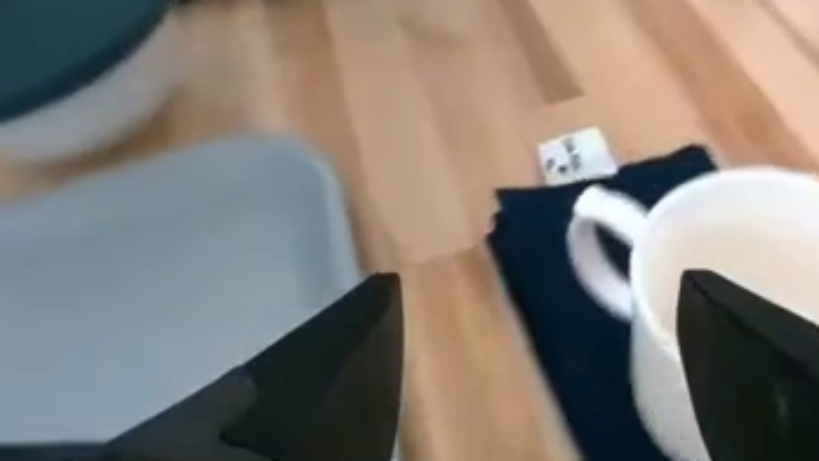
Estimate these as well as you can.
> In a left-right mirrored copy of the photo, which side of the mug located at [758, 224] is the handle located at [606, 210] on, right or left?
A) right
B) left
A
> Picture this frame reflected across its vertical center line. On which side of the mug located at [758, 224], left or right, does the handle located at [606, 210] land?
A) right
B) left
A
